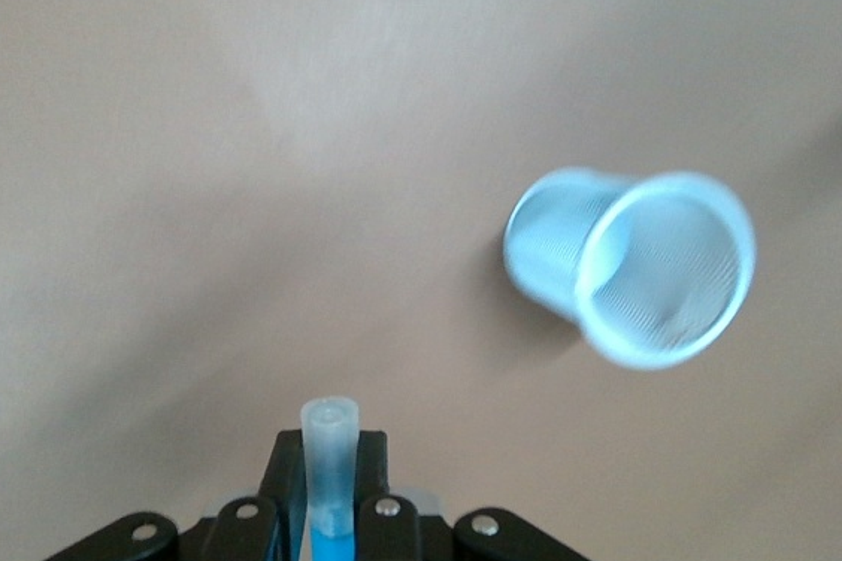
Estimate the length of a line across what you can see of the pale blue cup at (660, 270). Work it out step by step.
Actual size ≈ 12.5 cm
Edge pixels: (505, 264), (751, 274)
Size in pixels = √((751 - 505)² + (274 - 264)²) = 246 px
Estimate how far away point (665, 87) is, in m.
0.354
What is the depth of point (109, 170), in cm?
32.0
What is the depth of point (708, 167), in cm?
36.8
